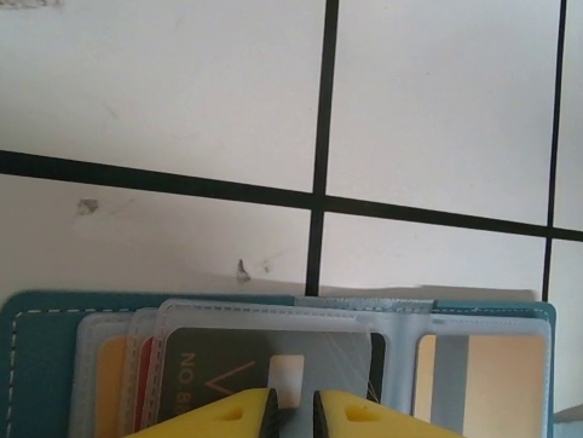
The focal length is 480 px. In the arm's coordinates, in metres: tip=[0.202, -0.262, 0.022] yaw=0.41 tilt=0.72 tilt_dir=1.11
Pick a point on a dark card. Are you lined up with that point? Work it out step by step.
Dark card: pixel (254, 362)
Where the gripper would land if lowered straight down: (275, 400)
Error right in the image ~ -0.004 m
Error up in the image ~ 0.008 m
Image right, in the arm's axes = (cos(yaw), sin(yaw)) = (cos(0.41), sin(0.41)) = (0.917, 0.399)
Image up, in the arm's axes = (-sin(yaw), cos(yaw)) = (-0.399, 0.917)
Move = error right * image right + error up * image up = -0.004 * (0.917, 0.399) + 0.008 * (-0.399, 0.917) = (-0.007, 0.006) m
Goal = tip + move = (0.202, -0.262) + (-0.007, 0.006) = (0.195, -0.256) m
Distance to move = sqrt((-0.007)**2 + 0.006**2) = 0.009 m
Lined up (within 0.02 m)? 0.009 < 0.02, so yes
